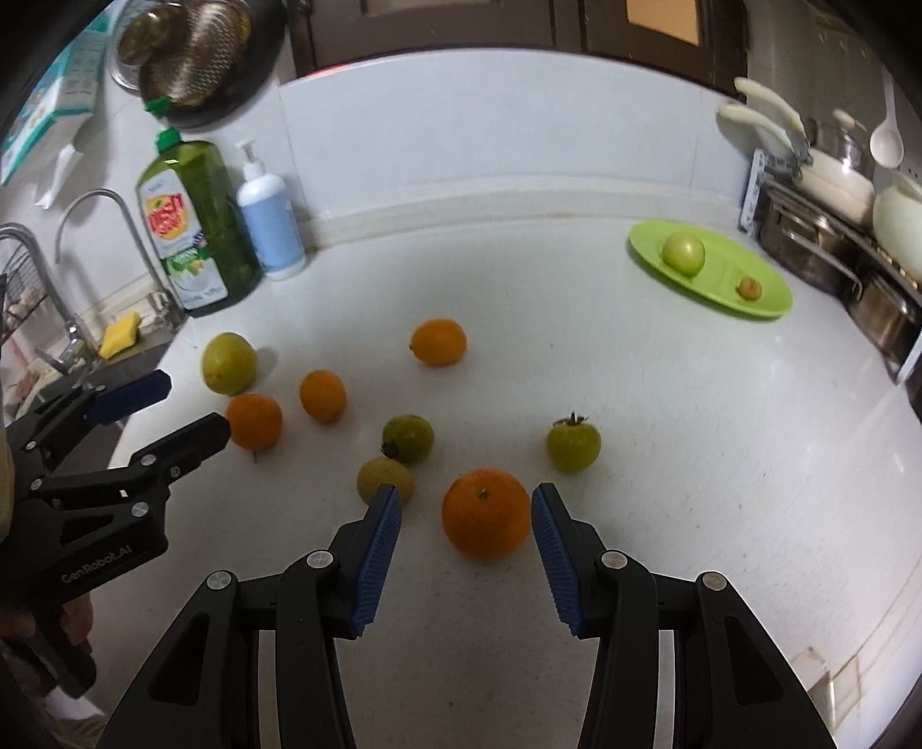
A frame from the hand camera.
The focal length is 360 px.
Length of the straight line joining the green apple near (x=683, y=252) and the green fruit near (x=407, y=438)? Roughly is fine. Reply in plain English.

Straight-line distance, the green apple near (x=683, y=252) to the green fruit near (x=407, y=438): 33 cm.

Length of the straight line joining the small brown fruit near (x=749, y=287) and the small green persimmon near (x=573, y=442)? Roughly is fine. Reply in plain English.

Straight-line distance, the small brown fruit near (x=749, y=287) to the small green persimmon near (x=573, y=442): 30 cm.

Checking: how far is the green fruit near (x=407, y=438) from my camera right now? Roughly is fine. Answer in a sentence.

The camera sees the green fruit near (x=407, y=438) at a depth of 19 cm.

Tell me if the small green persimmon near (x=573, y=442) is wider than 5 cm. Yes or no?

No

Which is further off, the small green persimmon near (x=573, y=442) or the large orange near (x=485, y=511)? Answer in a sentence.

When the small green persimmon near (x=573, y=442) and the large orange near (x=485, y=511) are compared by camera distance, the farther is the small green persimmon.

